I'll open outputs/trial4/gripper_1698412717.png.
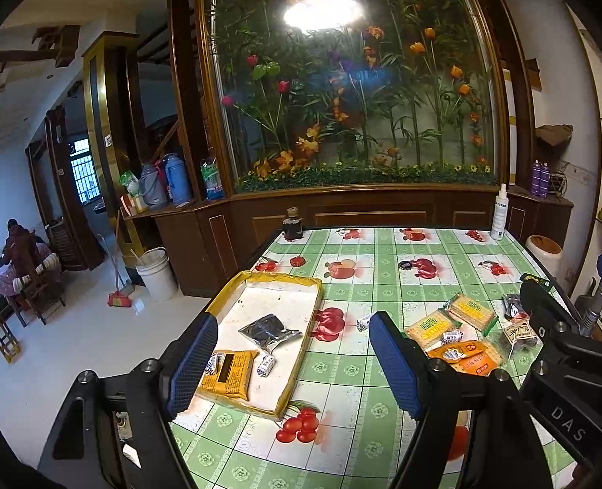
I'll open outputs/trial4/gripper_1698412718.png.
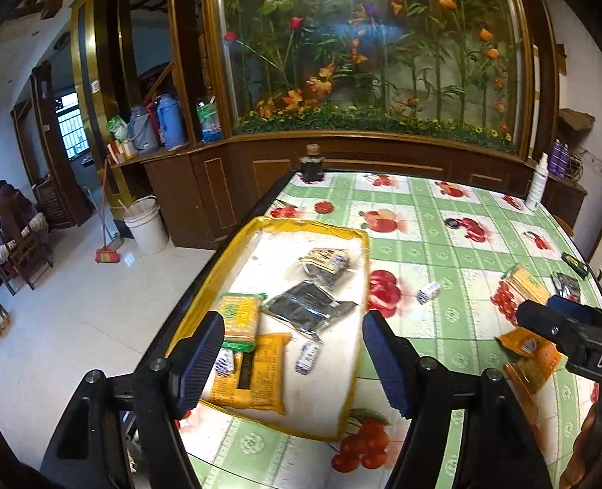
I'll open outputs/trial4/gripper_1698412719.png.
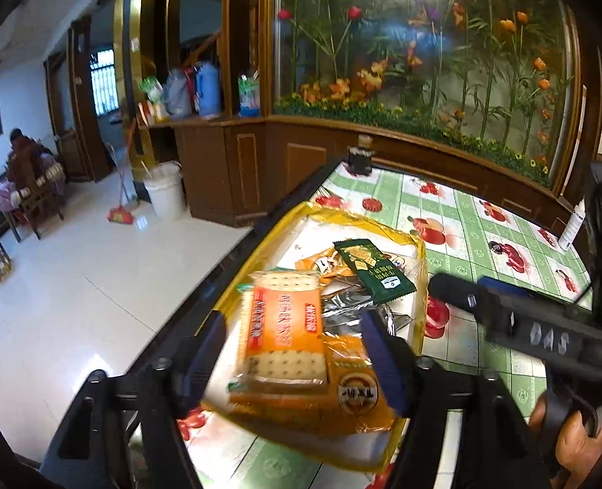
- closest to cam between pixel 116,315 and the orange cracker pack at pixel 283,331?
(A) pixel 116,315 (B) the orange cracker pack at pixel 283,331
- B
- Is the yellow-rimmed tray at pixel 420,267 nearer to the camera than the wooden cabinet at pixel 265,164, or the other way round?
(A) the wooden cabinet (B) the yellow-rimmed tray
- B
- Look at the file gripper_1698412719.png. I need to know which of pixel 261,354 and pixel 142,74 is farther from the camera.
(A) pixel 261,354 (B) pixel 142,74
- B
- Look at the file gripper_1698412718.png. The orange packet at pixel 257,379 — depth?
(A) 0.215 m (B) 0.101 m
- A
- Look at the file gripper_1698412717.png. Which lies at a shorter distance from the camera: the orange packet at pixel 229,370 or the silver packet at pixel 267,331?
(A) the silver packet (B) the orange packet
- B
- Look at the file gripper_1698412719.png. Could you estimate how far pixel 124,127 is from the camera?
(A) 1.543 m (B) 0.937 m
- A
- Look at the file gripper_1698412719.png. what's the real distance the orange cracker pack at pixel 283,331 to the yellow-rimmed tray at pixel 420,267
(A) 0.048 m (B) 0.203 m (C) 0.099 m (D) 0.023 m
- B
